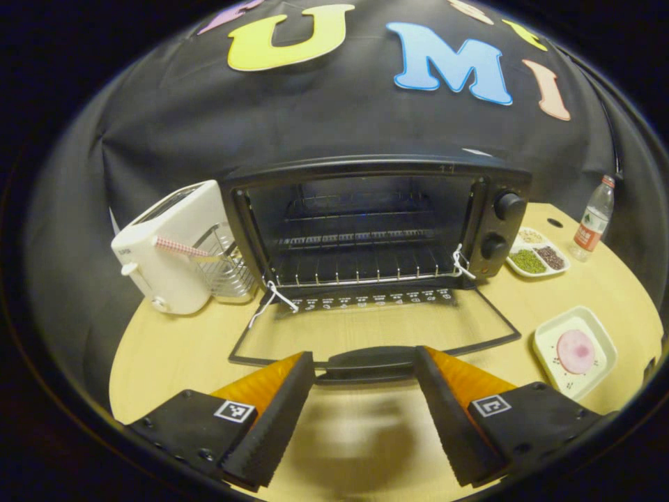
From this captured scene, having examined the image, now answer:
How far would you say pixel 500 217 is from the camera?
195mm

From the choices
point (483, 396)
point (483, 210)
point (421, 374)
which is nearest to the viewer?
point (483, 396)

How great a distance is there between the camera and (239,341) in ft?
0.86

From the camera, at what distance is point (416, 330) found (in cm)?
24.1

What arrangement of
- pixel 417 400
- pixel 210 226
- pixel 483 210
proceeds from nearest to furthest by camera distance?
pixel 417 400 < pixel 483 210 < pixel 210 226

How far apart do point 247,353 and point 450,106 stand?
682mm

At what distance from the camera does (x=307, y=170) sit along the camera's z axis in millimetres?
185

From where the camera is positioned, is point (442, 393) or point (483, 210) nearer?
point (442, 393)

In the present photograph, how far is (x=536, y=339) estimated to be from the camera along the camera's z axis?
0.17 m

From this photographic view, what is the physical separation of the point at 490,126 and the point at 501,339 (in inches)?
22.24

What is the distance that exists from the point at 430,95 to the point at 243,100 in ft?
1.43

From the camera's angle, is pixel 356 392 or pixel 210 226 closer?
pixel 356 392

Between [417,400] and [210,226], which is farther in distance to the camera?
[210,226]

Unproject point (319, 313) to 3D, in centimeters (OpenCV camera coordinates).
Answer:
(-2.1, 9.5, 28.9)

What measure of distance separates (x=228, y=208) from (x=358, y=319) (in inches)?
8.46

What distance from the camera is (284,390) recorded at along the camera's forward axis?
9.0cm

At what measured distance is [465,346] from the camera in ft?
0.66

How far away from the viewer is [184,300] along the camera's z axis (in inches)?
11.25

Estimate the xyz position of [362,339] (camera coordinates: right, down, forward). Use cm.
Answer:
(3.2, 11.9, 24.5)

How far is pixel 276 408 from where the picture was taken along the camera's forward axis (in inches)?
2.87

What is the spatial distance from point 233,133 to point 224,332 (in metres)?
0.48

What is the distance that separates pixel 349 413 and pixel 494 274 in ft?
0.91

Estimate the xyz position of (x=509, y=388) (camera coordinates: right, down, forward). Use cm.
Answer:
(8.0, 7.4, 6.0)
